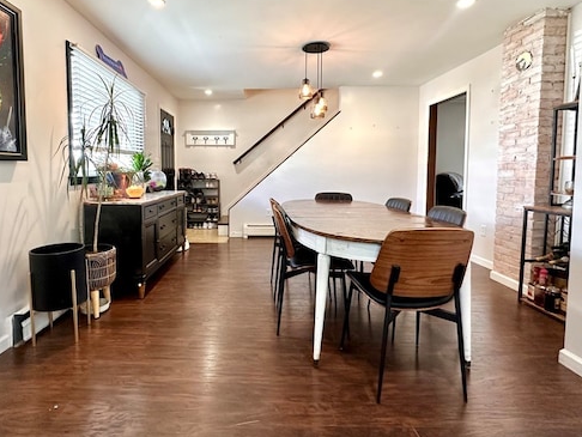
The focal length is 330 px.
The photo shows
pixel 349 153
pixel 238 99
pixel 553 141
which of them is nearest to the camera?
pixel 553 141

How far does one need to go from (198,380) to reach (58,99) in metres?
2.39

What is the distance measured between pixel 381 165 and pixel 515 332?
3615 mm

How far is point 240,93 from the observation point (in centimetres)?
614

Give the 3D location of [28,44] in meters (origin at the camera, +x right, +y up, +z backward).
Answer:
(-1.87, 1.23, -2.02)

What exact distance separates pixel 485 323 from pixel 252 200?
12.4ft

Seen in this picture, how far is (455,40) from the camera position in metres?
3.65

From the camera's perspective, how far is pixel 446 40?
11.9ft

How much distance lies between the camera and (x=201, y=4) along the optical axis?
2.57 m

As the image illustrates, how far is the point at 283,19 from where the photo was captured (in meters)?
2.94

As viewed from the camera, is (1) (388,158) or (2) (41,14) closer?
(2) (41,14)

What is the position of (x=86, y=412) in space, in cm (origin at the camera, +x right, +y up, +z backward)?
(-99, -93, -155)

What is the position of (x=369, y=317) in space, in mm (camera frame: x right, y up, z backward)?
(612, -789, -2798)

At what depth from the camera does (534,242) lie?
3399mm

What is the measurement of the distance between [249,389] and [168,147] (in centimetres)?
505

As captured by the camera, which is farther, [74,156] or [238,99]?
[238,99]

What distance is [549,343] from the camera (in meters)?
2.52

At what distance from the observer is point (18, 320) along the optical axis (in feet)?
6.69

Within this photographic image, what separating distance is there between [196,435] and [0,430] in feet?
2.90

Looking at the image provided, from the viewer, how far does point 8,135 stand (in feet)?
6.12

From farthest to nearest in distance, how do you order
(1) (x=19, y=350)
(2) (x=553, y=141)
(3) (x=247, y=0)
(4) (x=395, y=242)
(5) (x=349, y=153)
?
(5) (x=349, y=153)
(2) (x=553, y=141)
(3) (x=247, y=0)
(1) (x=19, y=350)
(4) (x=395, y=242)

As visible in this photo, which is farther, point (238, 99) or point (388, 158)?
point (238, 99)

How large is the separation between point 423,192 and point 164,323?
4725 millimetres
